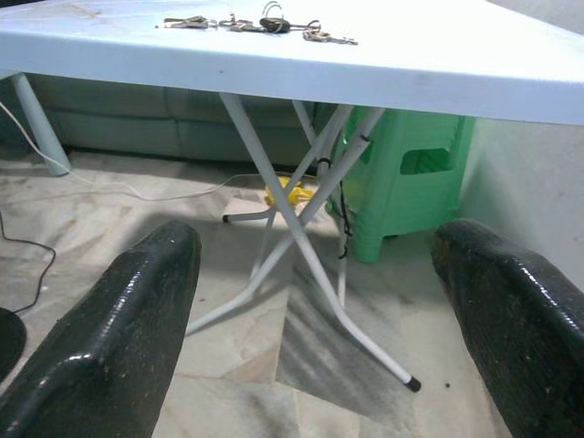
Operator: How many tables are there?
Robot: There is one table.
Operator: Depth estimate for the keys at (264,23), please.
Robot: About 43.8 cm.
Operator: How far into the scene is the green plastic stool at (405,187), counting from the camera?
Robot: About 106.3 cm.
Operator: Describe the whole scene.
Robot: A pale folding table stands on a marble-like floor, with several keys lying on its top. Behind its crossed legs are a green plastic stool, a yellow object and a loose white cable. Two shiny black gripper fingers reach in from the left and right edges.
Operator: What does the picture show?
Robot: A pale table with crossed metal legs and some keys on top, seen between two dark gripper fingers.
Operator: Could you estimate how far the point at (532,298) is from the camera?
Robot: About 6.5 cm.
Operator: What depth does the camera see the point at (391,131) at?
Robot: About 95.8 cm.
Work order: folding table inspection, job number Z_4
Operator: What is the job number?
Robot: Job number Z_4
